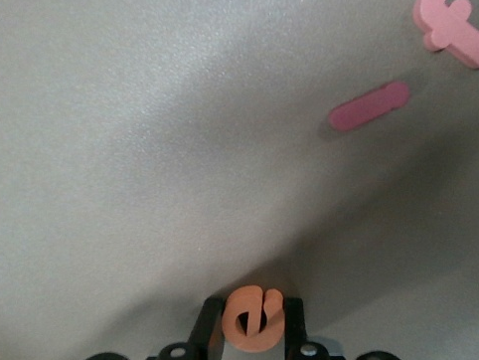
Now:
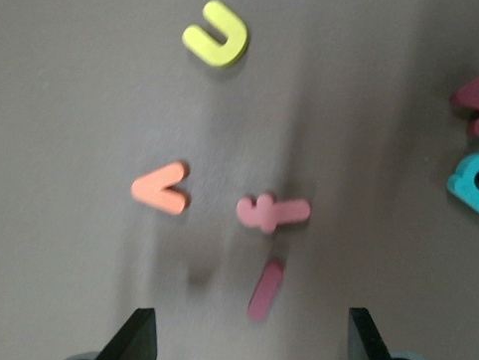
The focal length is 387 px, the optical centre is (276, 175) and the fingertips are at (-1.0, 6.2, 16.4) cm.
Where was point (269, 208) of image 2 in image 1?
[461, 19]
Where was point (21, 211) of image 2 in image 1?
out of view
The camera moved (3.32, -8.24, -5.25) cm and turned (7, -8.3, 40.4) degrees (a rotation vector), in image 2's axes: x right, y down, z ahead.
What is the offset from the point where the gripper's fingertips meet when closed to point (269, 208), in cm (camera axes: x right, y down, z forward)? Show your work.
In image 1: (461, 19)
Lens distortion: small
Corrected for the turn = (461, 19) rotated by (-7, 8.3, -40.4) degrees = (383, -38)
Parallax in y = -38 - 208 = -246 px
Pixels from centre = -38 - 175 = -213 px
Depth = (focal length * move down - pixels from centre * move ahead) / parallax = (387 * (-8.24) - (-213) * (-5.25)) / (-246) = (-3188.88 - 1118.25) / (-246) = -4307.13 / (-246) = 17.5 cm
Right of the camera = (x - centre x) * depth / focal length = (269 - 276) * 17.5 / 387 = -0.3 cm
Down from the camera = (y - centre y) * depth / focal length = (208 - 175) * 17.5 / 387 = 1.5 cm
Offset = (right, down, depth) - fingertips = (-0.3, 1.5, 17.5) - (-1.0, 6.2, 16.4) = (0.7, -4.7, 1.1) cm
Between the fingers? no
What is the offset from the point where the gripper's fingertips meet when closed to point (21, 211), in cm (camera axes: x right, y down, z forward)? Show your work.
In image 1: out of view, so can't triangulate
Depth ≈ 18.2 cm
Right of the camera ≈ -12.2 cm
Down from the camera ≈ 1.7 cm
Offset = (right, down, depth) - fingertips = (-12.2, 1.7, 18.2) - (-1.0, 6.2, 16.4) = (-11.2, -4.5, 1.8) cm
Between the fingers? no
